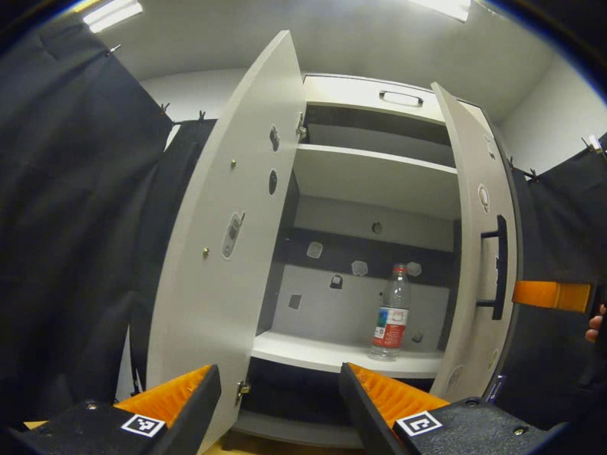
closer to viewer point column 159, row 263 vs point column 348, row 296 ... point column 348, row 296
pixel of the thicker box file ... not in frame
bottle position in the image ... column 391, row 317
